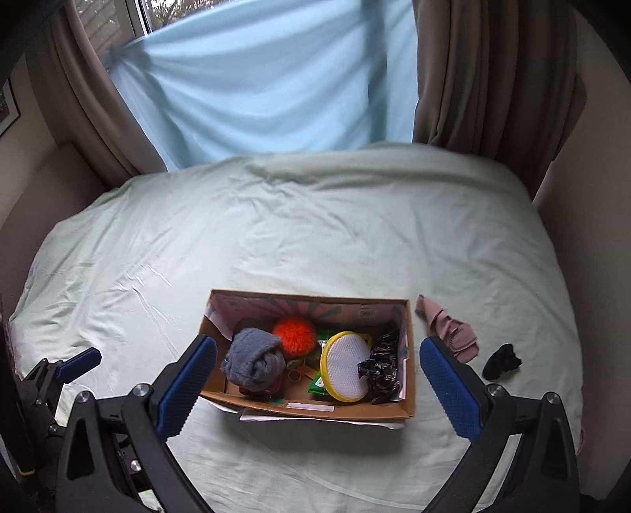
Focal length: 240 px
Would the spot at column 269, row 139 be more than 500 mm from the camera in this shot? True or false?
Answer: True
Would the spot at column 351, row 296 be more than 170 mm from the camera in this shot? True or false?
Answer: True
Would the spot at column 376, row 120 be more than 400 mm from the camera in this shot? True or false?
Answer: True
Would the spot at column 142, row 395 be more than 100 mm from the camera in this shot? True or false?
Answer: False
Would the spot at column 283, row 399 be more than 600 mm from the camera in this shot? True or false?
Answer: False
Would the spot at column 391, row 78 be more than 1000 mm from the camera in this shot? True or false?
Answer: False
